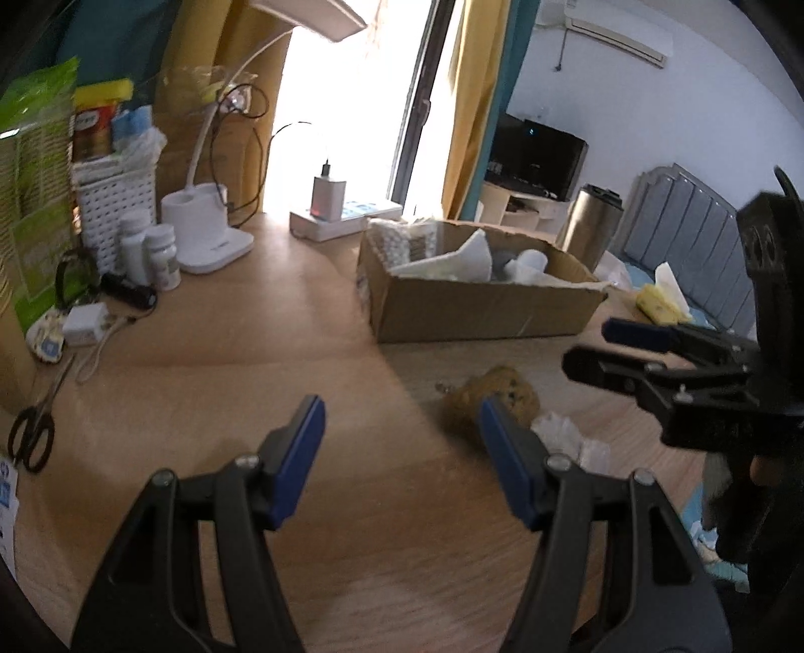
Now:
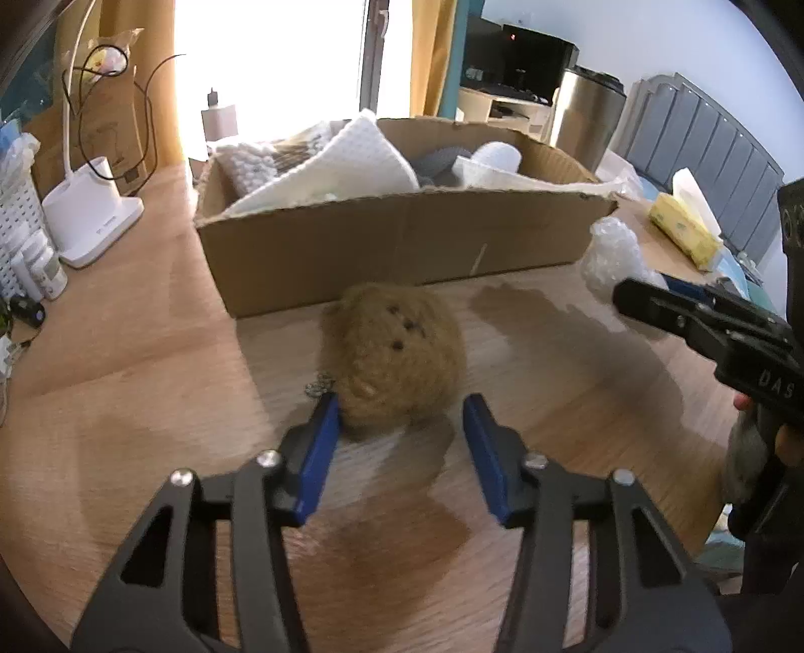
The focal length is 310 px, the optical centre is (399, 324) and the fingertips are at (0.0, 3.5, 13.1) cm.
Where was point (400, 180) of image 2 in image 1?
[485, 273]
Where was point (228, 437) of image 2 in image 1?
[387, 413]
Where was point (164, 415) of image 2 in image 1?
[326, 397]
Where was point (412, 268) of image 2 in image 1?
[488, 328]
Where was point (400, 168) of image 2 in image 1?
[488, 267]
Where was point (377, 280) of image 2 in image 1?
[468, 332]
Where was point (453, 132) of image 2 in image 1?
[504, 240]
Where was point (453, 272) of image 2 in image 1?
[509, 333]
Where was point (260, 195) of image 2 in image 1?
[412, 266]
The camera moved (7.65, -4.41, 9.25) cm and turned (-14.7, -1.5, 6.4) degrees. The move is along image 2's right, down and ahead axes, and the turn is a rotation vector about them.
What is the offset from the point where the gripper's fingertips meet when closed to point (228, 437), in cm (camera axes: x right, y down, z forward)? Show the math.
Match in image 1: (387, 413)
Lens distortion: too large to triangulate
Estimated depth ≈ 11.4 cm
Right of the camera ≈ -7.5 cm
Down from the camera ≈ 5.0 cm
Offset = (right, down, depth) - fingertips = (-7.5, 5.0, 11.4) - (0.0, 3.5, 13.1) = (-7.5, 1.5, -1.7) cm
Would the fingertips close on that exact spot? no
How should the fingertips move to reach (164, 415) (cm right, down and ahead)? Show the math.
Match in image 1: (326, 397)
Lens distortion: too large to triangulate
Estimated depth ≈ 11.3 cm
Right of the camera ≈ -11.4 cm
Down from the camera ≈ 4.4 cm
Offset = (right, down, depth) - fingertips = (-11.4, 4.4, 11.3) - (0.0, 3.5, 13.1) = (-11.4, 0.9, -1.8) cm
Would the fingertips close on that exact spot? no
